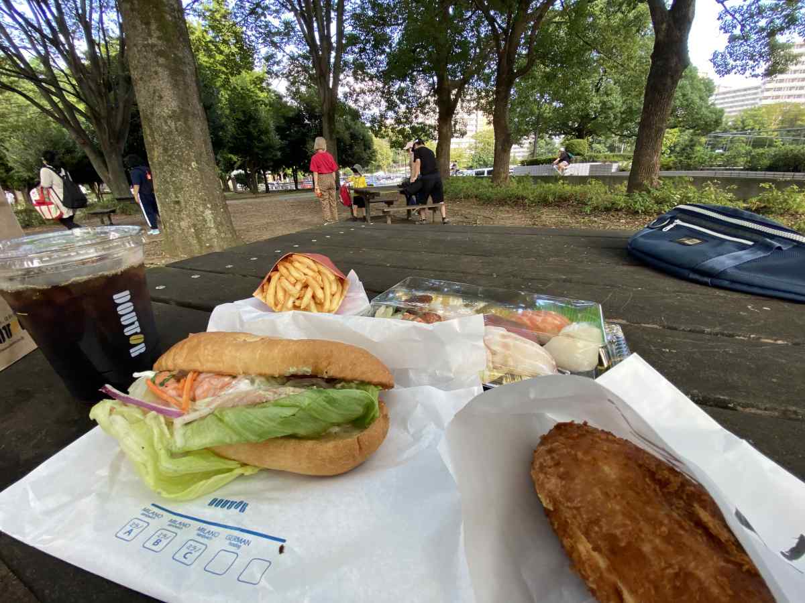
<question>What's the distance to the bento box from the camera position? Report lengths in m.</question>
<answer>0.330</answer>
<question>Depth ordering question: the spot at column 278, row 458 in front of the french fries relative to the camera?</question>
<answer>yes</answer>
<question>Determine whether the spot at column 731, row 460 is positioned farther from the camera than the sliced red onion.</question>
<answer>no</answer>
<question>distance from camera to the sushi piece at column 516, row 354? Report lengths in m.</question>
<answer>0.296</answer>
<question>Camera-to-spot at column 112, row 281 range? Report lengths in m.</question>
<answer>0.268</answer>
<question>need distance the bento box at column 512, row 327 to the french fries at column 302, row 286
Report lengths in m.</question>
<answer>0.186</answer>
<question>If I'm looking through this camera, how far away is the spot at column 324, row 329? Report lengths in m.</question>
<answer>0.320</answer>
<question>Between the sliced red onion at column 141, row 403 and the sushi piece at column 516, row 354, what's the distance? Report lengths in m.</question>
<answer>0.237</answer>
